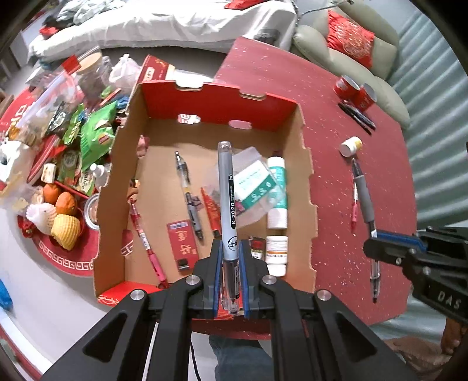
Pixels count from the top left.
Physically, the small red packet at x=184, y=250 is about 7 centimetres in length.
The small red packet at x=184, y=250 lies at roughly 23 centimetres from the camera.
